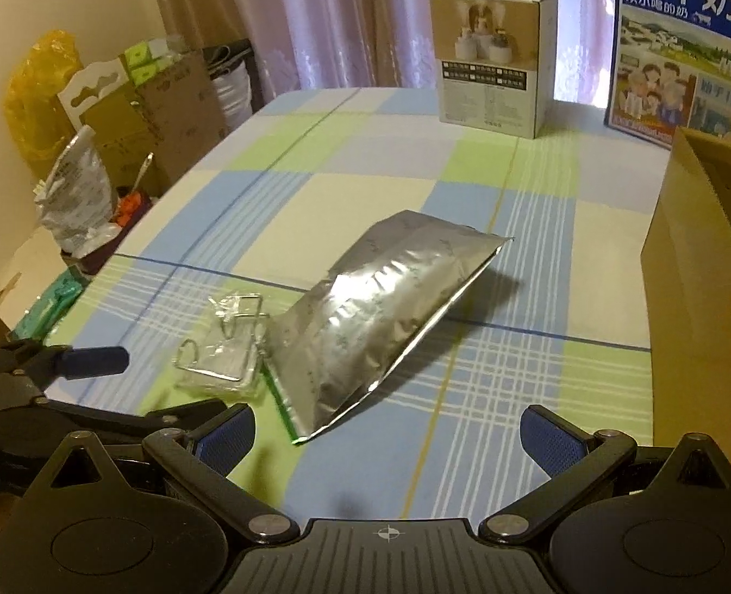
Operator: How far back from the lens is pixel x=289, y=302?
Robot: 32.6 cm
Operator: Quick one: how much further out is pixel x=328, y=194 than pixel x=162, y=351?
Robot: 10.9 cm
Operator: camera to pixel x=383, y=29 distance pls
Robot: 119.0 cm
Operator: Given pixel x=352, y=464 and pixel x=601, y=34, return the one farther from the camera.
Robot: pixel x=601, y=34
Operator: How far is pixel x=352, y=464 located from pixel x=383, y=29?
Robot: 140.9 cm
